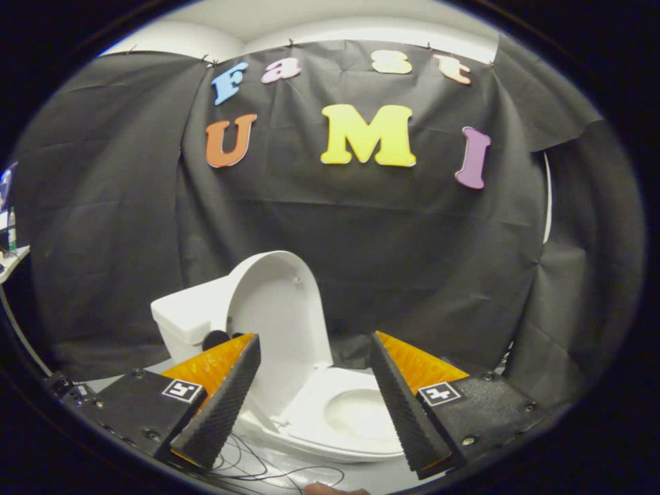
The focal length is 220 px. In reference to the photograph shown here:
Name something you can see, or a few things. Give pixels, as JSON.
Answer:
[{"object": "white side shelf", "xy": [9, 265]}]

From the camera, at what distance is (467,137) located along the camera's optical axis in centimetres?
69.7

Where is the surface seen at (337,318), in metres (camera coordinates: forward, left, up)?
(1.115, -0.040, -0.430)

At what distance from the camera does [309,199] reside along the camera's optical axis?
0.964 meters

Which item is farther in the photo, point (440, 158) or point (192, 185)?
point (192, 185)

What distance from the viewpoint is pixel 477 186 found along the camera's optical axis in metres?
0.755

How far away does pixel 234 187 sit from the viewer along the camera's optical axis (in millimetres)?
1012

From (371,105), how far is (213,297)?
1.000 m

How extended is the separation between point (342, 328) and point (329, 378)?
2.075 ft

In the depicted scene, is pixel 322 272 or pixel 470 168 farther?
pixel 322 272

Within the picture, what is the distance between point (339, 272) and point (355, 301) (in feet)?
0.621

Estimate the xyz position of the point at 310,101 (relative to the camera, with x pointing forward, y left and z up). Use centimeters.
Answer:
(81.6, 8.3, 78.9)

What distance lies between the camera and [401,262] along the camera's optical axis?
0.961m

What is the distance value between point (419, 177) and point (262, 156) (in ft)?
2.360

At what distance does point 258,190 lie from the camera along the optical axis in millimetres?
994

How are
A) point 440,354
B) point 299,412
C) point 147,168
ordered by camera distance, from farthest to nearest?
point 440,354 > point 147,168 > point 299,412

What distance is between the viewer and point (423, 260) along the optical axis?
0.934 meters

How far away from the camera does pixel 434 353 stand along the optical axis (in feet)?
3.228
